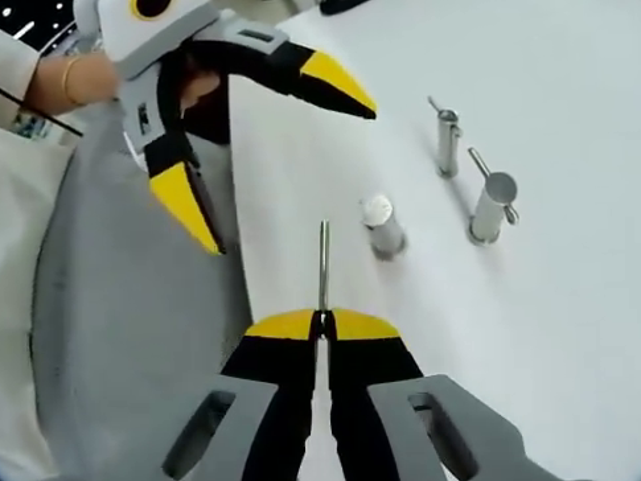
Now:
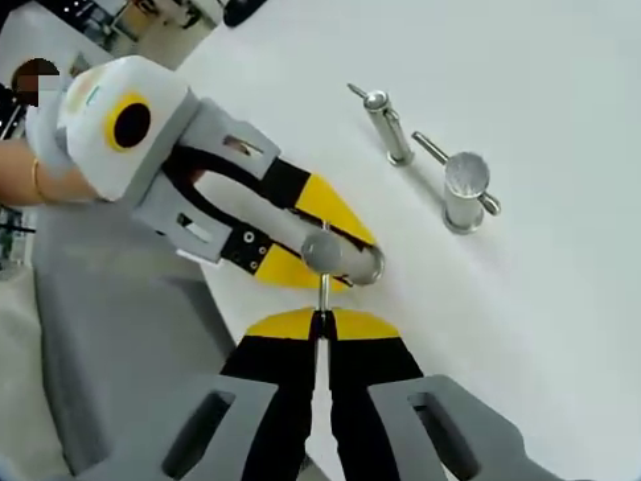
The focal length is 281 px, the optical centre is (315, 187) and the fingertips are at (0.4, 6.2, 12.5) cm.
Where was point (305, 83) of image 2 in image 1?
[383, 86]
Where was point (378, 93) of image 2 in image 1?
[450, 110]
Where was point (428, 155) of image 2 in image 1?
[475, 168]
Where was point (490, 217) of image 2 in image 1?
[508, 228]
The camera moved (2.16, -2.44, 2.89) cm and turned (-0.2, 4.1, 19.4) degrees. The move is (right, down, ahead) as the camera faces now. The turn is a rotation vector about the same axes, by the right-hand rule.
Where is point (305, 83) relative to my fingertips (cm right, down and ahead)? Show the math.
Match in image 1: (383, 86)
Lens distortion: too large to triangulate
Depth ≈ 25.0 cm
Right of the camera ≈ -0.9 cm
Down from the camera ≈ -9.7 cm
From the fingertips = (right, down, depth) - fingertips = (-0.9, -9.7, 25.0) - (0.4, 6.2, 12.5) = (-1.3, -15.9, 12.5) cm
Is that point where the fingertips would close? no
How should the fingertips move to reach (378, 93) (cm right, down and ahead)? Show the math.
Match in image 1: (450, 110)
Lens distortion: too large to triangulate
Depth ≈ 13.1 cm
Right of the camera ≈ 3.1 cm
Down from the camera ≈ -4.7 cm
From the fingertips = (right, down, depth) - fingertips = (3.1, -4.7, 13.1) - (0.4, 6.2, 12.5) = (2.7, -10.9, 0.6) cm
Is that point where the fingertips would close? no
